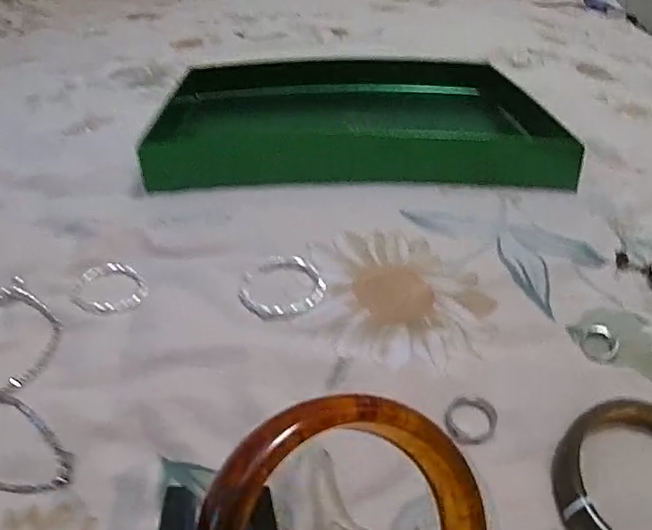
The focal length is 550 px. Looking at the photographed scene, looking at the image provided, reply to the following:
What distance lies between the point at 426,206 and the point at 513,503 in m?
0.196

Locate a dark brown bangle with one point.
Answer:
(631, 483)

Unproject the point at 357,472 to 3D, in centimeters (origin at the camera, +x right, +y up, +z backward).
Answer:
(1.3, -7.2, -18.4)

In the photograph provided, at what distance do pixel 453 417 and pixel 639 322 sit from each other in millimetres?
130

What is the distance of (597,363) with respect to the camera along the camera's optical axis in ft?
0.754

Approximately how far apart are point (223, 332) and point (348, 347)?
5.7 centimetres

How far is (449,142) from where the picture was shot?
340mm

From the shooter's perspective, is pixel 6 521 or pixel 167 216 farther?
pixel 167 216

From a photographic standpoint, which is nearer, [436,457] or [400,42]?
[436,457]

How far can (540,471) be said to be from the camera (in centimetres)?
18.5

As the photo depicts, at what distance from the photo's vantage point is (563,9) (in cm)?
115.2

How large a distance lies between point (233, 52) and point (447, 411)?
0.608 m

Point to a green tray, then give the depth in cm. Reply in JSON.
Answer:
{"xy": [361, 166], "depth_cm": 34.6}

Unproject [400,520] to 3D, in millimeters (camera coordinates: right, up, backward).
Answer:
(28, -83, -168)

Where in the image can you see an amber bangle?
(450,496)

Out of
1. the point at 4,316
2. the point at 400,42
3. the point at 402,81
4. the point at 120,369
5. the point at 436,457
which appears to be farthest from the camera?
the point at 400,42

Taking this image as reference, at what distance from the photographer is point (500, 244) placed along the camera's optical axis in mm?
300

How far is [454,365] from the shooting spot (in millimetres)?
226

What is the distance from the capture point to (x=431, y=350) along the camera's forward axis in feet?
0.764

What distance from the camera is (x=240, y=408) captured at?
0.207m
